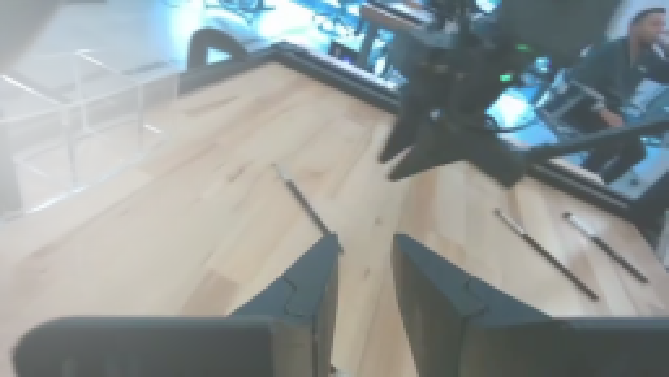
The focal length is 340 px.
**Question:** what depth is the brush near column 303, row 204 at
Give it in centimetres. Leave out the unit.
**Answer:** 35.0

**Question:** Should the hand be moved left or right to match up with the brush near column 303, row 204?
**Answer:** left

